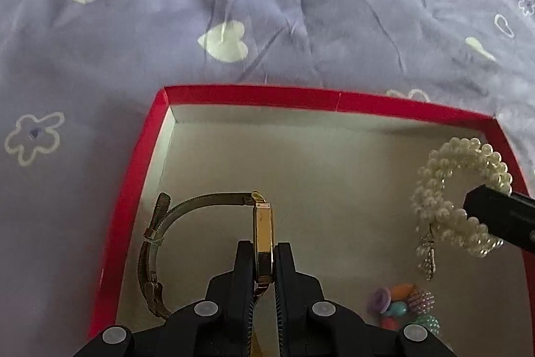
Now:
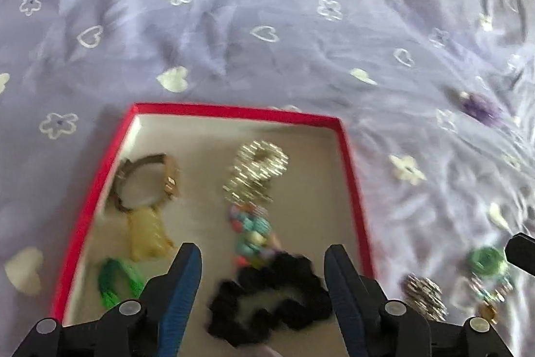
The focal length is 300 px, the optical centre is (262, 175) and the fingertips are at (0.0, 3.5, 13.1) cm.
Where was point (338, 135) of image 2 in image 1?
[493, 141]
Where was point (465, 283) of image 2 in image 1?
out of view
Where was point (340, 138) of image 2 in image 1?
[499, 147]
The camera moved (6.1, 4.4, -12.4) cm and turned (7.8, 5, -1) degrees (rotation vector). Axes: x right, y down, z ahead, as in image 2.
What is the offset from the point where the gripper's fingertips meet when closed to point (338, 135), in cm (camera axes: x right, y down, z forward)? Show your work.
In image 1: (493, 141)
Lens distortion: too large to triangulate
Depth: about 28.9 cm
Right of the camera: about 7.6 cm
Down from the camera: about -4.0 cm
Offset = (right, down, depth) - fingertips = (7.6, -4.0, 28.9) - (0.0, 3.5, 13.1) = (7.6, -7.5, 15.8) cm
Between the fingers? no
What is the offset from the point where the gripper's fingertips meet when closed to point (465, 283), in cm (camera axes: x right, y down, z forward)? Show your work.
In image 1: out of view, so can't triangulate
Depth: about 22.1 cm
Right of the camera: about 19.2 cm
Down from the camera: about 10.2 cm
Offset = (right, down, depth) - fingertips = (19.2, 10.2, 22.1) - (0.0, 3.5, 13.1) = (19.2, 6.7, 9.0) cm
Between the fingers? no
